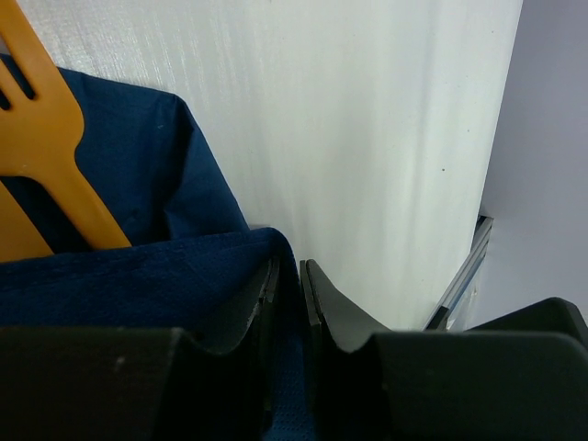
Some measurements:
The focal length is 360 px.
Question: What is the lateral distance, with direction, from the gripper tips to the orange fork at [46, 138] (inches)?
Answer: Left 1.9 inches.

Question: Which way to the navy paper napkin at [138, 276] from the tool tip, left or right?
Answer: Left.

